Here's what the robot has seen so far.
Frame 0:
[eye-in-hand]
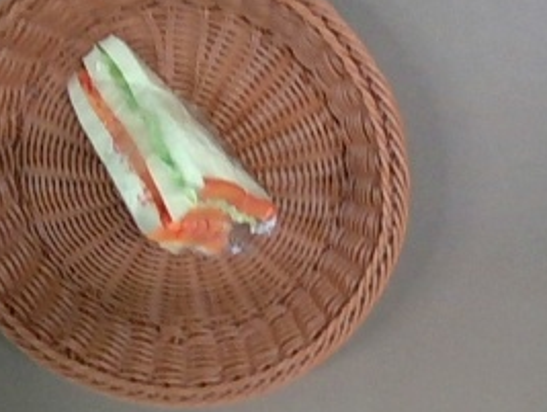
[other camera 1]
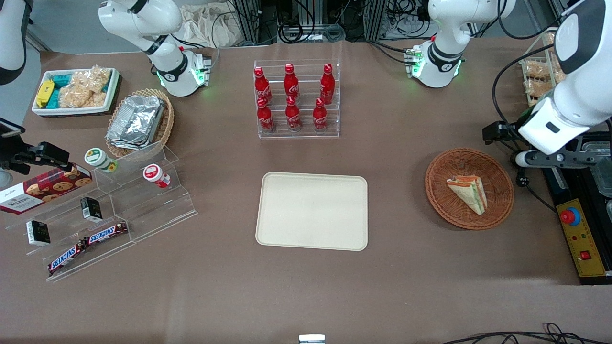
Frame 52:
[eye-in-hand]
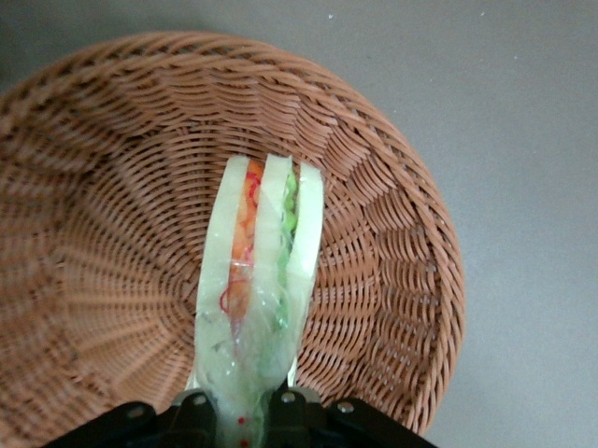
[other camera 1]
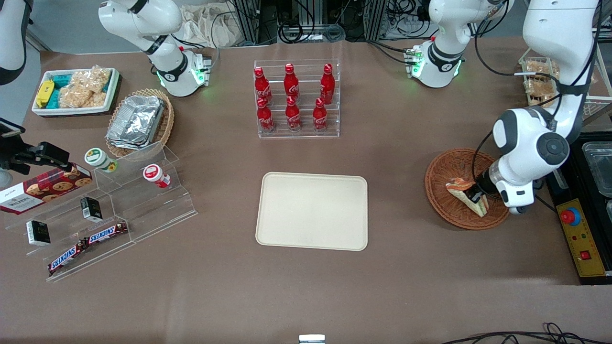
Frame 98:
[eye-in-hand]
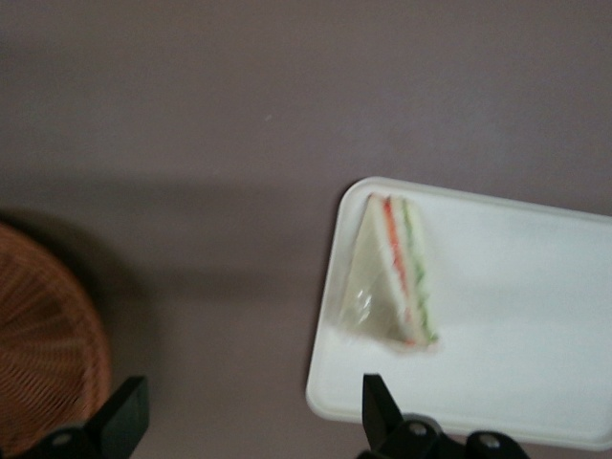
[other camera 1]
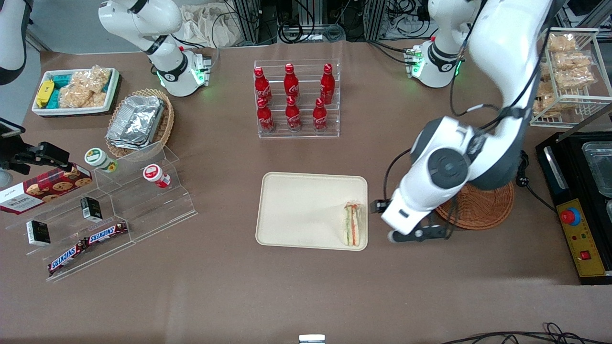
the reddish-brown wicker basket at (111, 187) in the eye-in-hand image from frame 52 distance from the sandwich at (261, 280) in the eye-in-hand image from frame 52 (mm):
135
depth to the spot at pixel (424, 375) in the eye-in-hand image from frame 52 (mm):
207
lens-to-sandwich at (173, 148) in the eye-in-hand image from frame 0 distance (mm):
464
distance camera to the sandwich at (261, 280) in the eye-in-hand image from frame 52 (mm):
135
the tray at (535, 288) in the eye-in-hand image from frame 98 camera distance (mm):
400
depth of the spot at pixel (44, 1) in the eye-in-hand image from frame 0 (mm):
468
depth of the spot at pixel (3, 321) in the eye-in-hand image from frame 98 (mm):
368
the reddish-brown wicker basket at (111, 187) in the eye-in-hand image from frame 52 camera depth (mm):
216
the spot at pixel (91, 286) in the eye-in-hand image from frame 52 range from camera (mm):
226
